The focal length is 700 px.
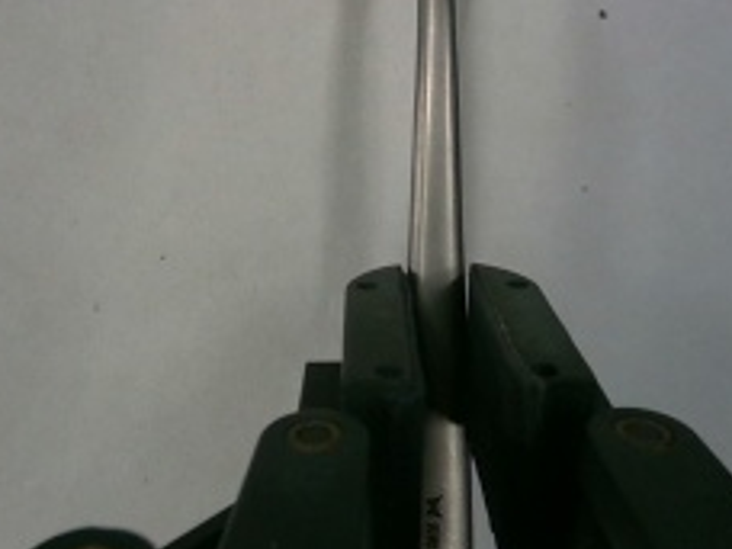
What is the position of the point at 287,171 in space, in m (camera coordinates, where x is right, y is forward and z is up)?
(-0.014, 0.128, 0.019)

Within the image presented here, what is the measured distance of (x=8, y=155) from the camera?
127 millimetres

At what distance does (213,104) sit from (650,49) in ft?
0.266

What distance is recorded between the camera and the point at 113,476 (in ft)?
0.421

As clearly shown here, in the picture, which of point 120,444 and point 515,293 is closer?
point 515,293

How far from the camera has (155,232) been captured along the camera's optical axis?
5.02 inches

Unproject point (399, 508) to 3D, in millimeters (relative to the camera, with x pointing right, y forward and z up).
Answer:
(3, 70, -23)

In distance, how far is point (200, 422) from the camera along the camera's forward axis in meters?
0.128

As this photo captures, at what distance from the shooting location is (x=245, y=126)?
127mm

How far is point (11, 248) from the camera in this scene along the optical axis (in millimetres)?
127

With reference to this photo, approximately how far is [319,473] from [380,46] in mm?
89

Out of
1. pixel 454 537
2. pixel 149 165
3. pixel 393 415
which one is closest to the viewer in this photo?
pixel 393 415

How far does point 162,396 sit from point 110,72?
0.060 meters

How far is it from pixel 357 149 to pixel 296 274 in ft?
0.084

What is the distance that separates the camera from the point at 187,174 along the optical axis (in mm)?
127

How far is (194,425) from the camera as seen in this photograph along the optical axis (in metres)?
0.128

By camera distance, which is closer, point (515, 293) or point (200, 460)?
point (515, 293)

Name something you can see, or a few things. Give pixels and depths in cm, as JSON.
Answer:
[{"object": "shaft", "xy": [435, 133], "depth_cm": 9.7}]
